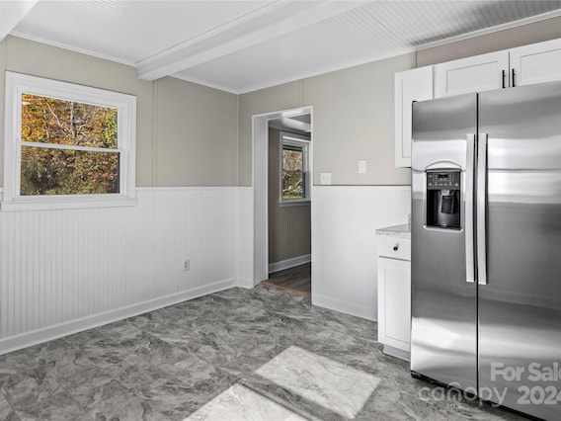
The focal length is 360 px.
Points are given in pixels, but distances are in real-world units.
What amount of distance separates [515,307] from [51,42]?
3868mm

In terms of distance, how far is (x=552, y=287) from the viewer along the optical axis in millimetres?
1856

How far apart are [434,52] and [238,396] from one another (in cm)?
310

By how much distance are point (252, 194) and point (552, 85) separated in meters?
3.23

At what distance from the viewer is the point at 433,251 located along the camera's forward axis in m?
2.23

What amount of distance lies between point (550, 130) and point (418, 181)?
709mm

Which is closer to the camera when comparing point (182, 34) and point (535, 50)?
point (535, 50)

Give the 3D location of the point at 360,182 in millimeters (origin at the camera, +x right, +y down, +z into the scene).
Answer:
(801, -280, 3585)

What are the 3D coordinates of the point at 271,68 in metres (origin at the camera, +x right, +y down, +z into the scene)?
(-0.10, -1.49, 3.77)

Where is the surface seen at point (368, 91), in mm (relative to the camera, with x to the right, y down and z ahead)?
(859, -1158, 3500)

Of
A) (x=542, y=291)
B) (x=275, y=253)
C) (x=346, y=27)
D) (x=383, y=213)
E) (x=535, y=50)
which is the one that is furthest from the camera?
(x=275, y=253)

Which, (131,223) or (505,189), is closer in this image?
(505,189)

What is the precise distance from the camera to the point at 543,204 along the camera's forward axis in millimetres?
1864

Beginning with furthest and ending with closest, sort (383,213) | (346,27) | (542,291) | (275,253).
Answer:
(275,253)
(383,213)
(346,27)
(542,291)

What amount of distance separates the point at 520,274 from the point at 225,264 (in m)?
3.29

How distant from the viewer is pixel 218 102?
14.5ft

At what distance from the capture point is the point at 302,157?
6.18 metres

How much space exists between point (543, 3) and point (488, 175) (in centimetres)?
141

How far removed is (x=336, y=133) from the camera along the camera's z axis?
3.75 m

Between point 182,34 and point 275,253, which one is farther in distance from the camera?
point 275,253

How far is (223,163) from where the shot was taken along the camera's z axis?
4492 mm

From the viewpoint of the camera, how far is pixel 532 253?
1904 mm

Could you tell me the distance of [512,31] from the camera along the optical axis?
274 centimetres
